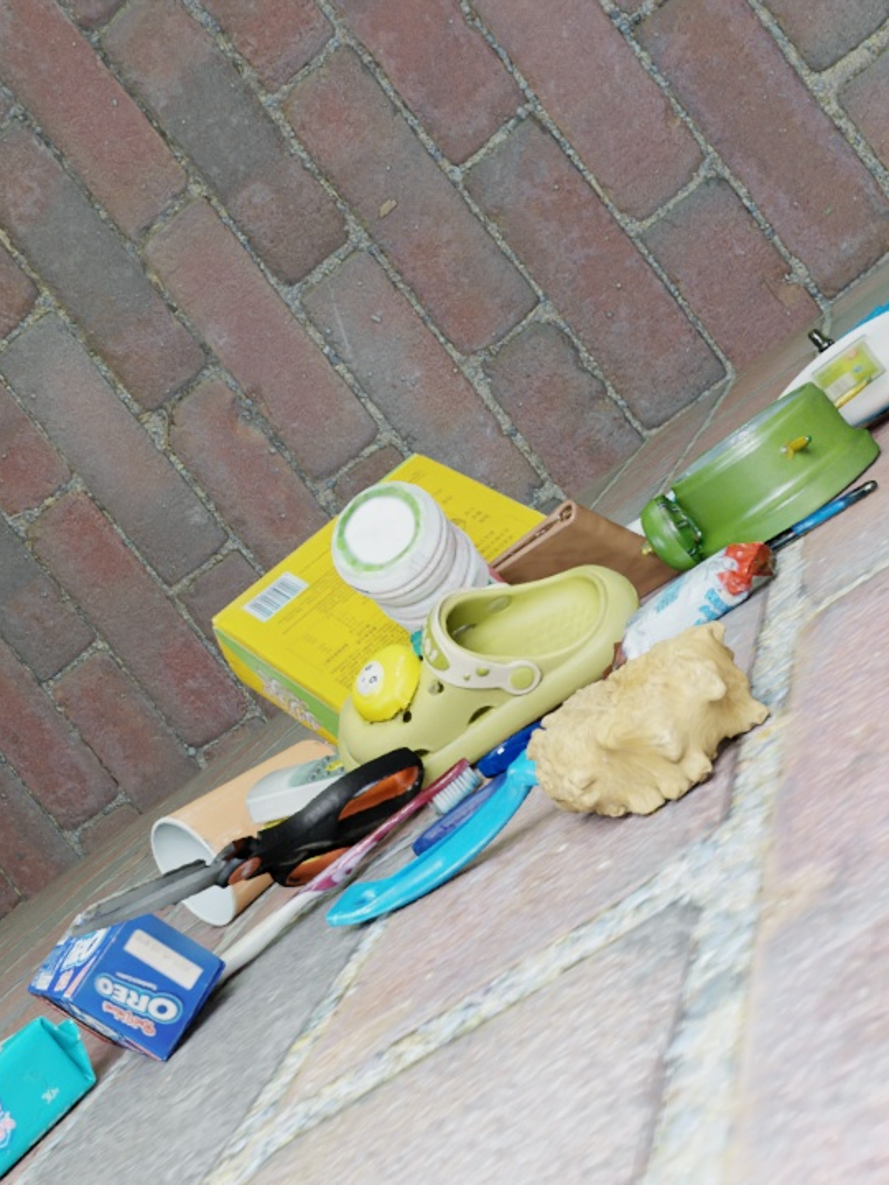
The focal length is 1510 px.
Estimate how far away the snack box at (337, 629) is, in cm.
105.6
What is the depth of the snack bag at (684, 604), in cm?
74.5
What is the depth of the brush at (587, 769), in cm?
58.3
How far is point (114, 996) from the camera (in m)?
0.758
